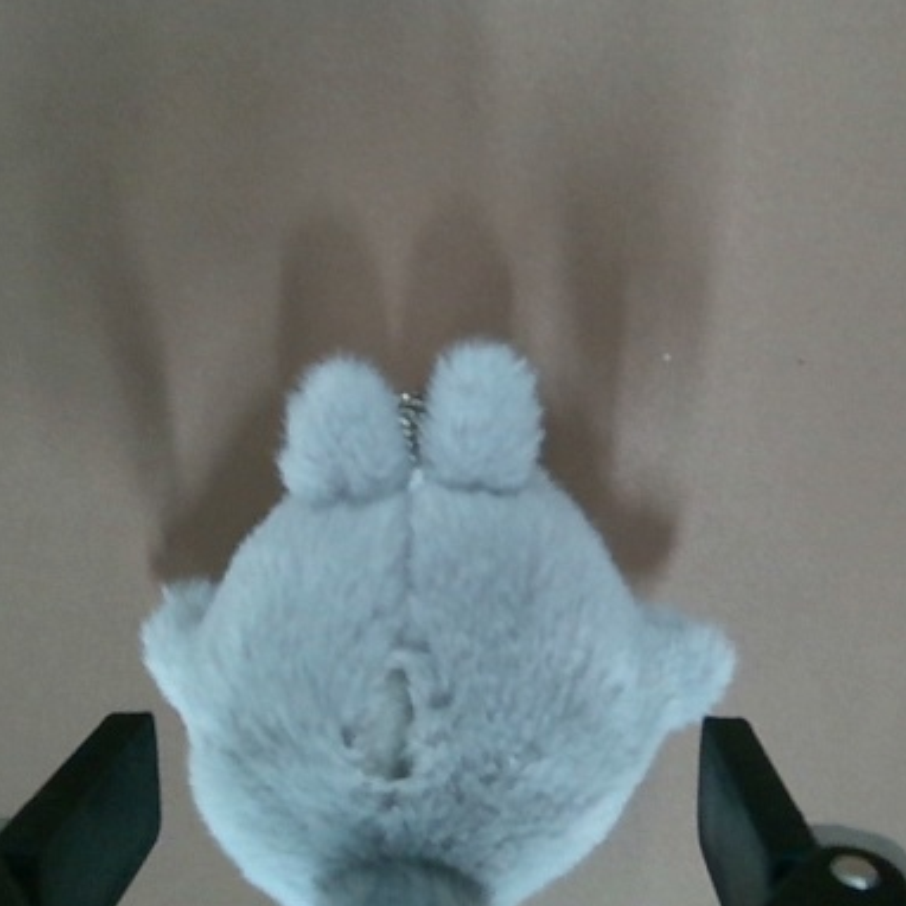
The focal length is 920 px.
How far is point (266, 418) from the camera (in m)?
0.19
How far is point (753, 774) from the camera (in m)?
0.13
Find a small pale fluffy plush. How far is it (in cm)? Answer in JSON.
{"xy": [423, 686], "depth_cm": 14.3}
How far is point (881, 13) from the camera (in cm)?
16.9
